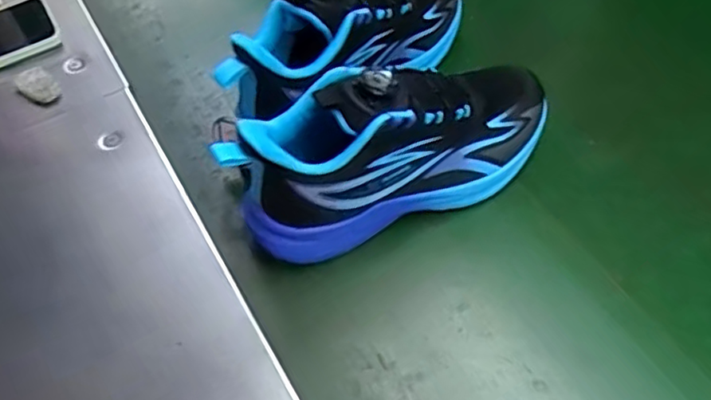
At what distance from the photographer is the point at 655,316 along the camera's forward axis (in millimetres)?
441

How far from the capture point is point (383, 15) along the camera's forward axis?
50.3cm

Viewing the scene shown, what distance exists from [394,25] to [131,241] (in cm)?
27.2

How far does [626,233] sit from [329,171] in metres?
0.236

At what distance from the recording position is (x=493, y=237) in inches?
18.48

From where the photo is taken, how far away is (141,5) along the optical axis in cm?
66.3

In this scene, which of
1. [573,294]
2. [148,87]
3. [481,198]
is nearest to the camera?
[573,294]

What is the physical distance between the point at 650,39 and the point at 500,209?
585mm

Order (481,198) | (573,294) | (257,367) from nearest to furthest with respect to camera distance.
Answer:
(257,367), (573,294), (481,198)

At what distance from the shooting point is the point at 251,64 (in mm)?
440

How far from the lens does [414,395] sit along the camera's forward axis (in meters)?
0.410

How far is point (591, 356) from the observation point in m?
0.424

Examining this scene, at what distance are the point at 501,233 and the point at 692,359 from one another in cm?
15.3

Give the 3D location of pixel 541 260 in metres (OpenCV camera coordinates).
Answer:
(0.136, 0.044, 0.457)

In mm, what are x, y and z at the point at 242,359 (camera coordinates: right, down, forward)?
(-73, 104, 407)

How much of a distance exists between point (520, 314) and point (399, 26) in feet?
0.833

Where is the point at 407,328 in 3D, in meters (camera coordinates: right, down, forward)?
(0.036, 0.090, 0.434)

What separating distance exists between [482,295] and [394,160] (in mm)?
115

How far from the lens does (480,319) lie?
43.4 cm

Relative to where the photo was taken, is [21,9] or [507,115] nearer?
[507,115]

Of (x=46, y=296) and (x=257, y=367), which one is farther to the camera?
(x=46, y=296)

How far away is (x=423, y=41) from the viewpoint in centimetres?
55.8

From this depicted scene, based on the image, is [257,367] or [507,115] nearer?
[257,367]
